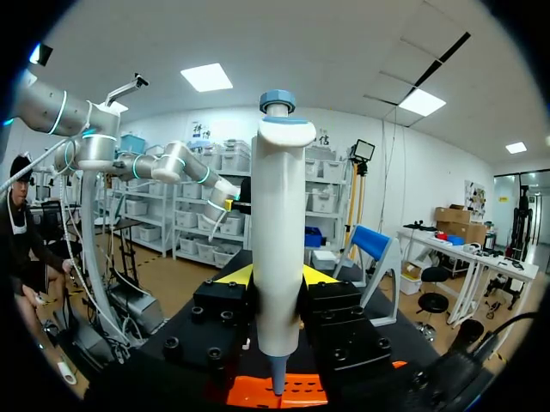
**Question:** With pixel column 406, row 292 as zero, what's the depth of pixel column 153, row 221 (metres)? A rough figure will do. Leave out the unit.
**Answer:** 0.7

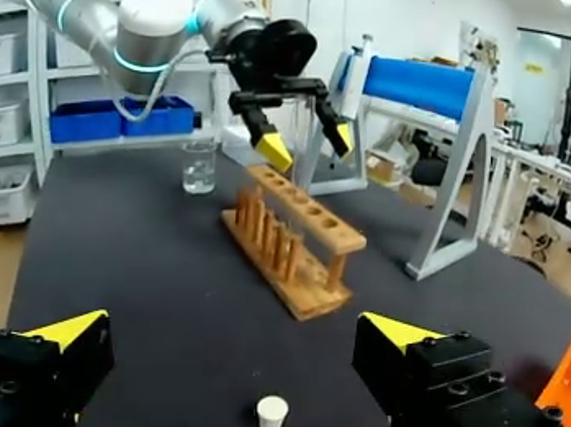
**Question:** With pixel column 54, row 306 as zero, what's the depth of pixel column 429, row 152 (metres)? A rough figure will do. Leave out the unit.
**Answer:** 3.0

